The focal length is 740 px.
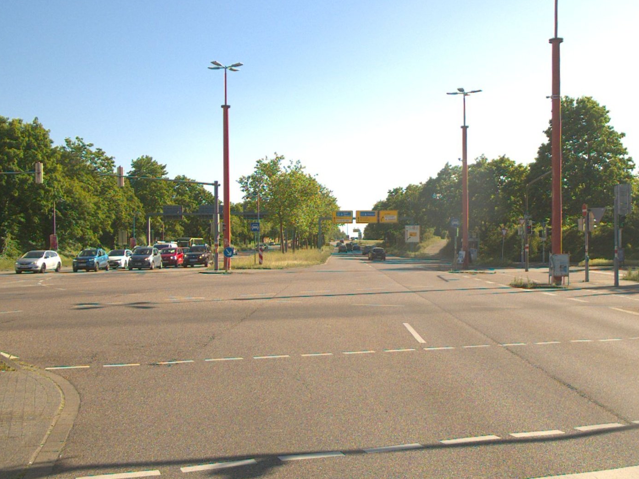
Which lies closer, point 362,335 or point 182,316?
point 362,335

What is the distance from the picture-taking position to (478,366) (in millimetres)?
9972

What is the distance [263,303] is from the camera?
20.4 m

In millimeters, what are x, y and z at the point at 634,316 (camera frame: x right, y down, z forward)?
(7245, 1695, 16851)

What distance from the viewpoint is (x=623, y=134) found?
6704cm

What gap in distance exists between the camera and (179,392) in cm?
816

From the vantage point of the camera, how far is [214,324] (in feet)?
49.4

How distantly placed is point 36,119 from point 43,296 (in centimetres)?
4692

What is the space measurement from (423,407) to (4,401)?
14.2 feet

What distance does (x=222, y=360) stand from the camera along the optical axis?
34.0 ft

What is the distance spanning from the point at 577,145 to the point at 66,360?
60254 millimetres

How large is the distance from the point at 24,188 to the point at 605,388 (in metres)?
62.6

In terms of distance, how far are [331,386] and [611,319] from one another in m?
9.93

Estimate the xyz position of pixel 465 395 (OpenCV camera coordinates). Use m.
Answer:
(1.57, 1.60, 7.92)

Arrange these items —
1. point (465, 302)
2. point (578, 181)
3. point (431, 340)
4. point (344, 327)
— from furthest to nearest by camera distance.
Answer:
point (578, 181)
point (465, 302)
point (344, 327)
point (431, 340)

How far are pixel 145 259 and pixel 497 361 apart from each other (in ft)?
140

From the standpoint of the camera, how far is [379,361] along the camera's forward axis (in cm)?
1024

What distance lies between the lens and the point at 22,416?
22.8ft

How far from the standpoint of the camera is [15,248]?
231ft

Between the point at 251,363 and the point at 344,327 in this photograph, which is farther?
the point at 344,327

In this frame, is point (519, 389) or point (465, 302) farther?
point (465, 302)

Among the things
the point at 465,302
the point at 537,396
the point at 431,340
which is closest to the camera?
the point at 537,396

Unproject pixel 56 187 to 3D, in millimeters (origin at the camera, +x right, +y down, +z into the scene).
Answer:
(-23591, -4472, 67153)
